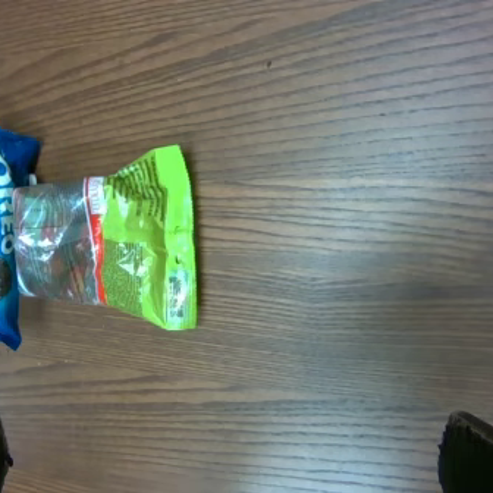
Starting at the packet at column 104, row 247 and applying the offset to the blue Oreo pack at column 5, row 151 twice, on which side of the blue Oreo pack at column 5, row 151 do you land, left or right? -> left
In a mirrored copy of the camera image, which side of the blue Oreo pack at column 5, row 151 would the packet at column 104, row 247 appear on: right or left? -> left
